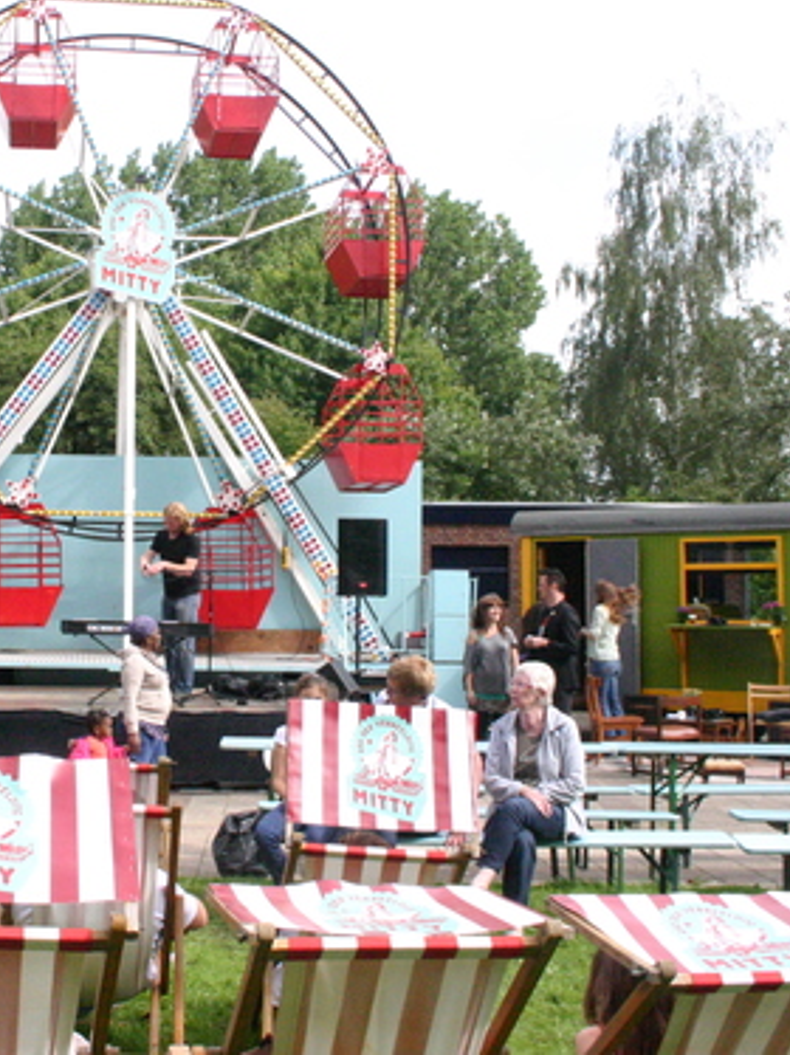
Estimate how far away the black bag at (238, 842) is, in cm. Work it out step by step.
Edges: (239, 810), (239, 878)
Real size ≈ 30.9 cm
Apparent size = 878 − 810 = 68 px
Focal length ≈ 1600 px
Distance = focal length × real size / apparent size = 1600 × 30.9 / 68 = 727.1 cm
